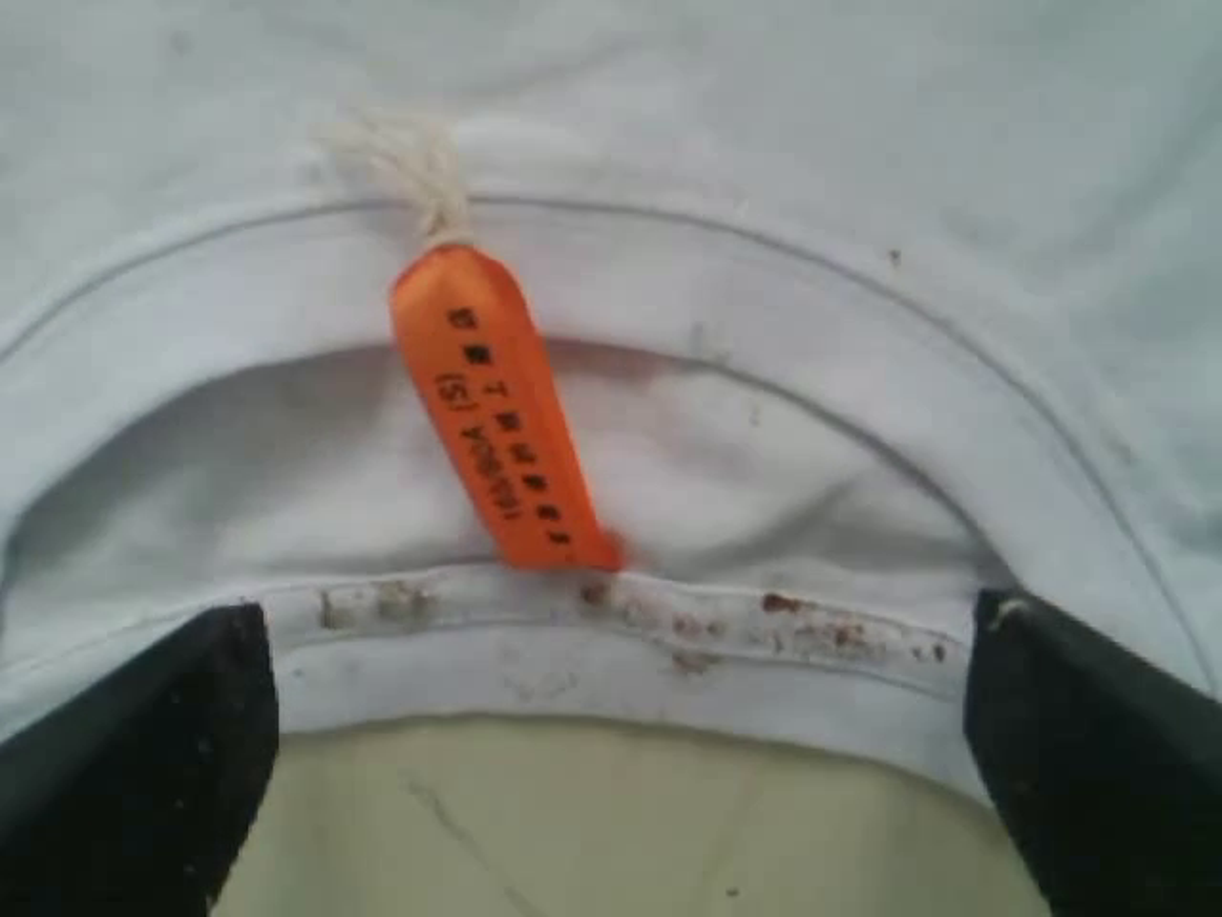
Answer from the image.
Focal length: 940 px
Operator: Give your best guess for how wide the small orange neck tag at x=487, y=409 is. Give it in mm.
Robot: 16mm
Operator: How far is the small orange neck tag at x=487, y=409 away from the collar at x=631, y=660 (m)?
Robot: 0.051m
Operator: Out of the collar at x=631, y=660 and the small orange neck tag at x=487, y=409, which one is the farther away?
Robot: the collar
